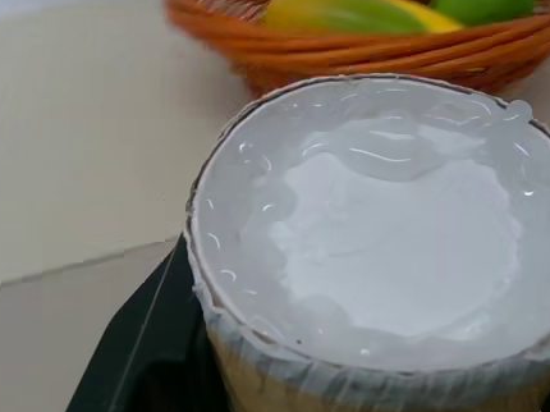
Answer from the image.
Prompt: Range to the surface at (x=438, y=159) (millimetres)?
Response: roughly 74 mm

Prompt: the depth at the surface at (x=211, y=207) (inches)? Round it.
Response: roughly 3 in

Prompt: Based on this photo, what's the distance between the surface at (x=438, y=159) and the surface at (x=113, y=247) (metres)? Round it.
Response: roughly 0.20 m

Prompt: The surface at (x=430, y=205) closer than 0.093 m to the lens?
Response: yes

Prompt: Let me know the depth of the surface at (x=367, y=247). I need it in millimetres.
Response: roughly 66 mm

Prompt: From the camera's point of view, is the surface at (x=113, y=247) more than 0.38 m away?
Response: no

